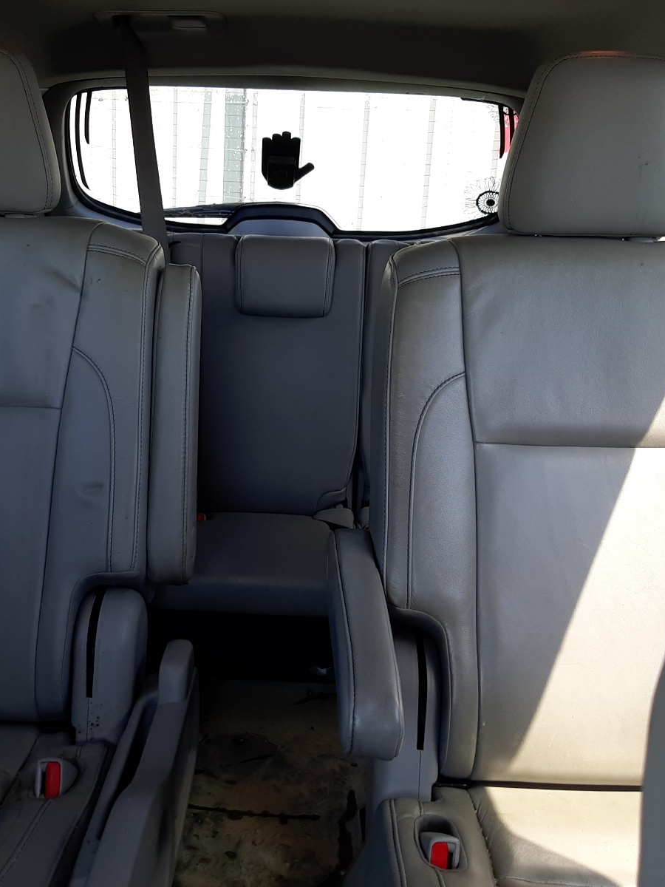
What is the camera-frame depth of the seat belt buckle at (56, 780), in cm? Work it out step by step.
Edge pixels: (53, 757), (53, 799)
Physical size across the line of sight ≈ 4.5 cm
Size in the image = 799 − 757 = 42 px
Focal length ≈ 890 px
Distance = focal length × physical size ÷ size in the image = 890 × 4.5 ÷ 42 = 95.4 cm
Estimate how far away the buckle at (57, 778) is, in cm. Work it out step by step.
Edge pixels: (52, 757), (52, 799)
Physical size across the line of sight ≈ 4.5 cm
Size in the image = 799 − 757 = 42 px
Distance = focal length × physical size ÷ size in the image = 890 × 4.5 ÷ 42 = 95.4 cm
